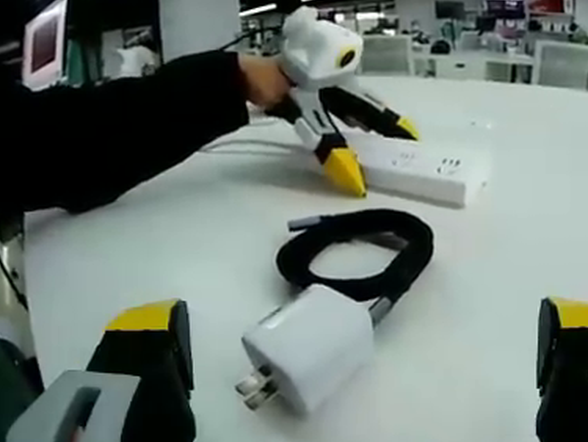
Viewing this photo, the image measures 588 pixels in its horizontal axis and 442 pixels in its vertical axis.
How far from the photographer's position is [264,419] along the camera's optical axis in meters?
0.131

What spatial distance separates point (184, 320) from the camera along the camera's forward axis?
0.368 ft

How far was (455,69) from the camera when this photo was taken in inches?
81.27

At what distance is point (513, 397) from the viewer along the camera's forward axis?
0.108 m

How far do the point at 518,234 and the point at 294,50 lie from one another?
0.952ft

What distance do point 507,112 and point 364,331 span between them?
0.592 m

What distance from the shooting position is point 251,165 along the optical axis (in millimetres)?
452

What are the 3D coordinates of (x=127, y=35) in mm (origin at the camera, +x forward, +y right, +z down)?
(4945, -3319, -3183)

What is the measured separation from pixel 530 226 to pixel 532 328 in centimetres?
12.6

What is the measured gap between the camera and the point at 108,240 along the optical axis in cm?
29.6

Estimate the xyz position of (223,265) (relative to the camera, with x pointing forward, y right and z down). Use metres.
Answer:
(0.244, -0.053, 0.034)

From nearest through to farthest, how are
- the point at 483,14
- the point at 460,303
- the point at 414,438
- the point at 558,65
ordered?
the point at 414,438 < the point at 460,303 < the point at 558,65 < the point at 483,14

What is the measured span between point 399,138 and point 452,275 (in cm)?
23.4

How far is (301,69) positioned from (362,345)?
291 millimetres

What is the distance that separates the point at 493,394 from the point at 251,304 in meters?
0.144

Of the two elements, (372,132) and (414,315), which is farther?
(372,132)

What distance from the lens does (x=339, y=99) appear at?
38.2cm

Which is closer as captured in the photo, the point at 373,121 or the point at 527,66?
the point at 373,121

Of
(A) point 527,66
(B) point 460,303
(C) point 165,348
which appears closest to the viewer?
(C) point 165,348

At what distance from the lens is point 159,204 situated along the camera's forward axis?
0.362 meters

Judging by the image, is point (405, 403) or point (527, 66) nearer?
point (405, 403)

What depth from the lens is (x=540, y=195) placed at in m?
0.271

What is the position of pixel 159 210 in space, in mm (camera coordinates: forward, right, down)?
(348, -150, -6)
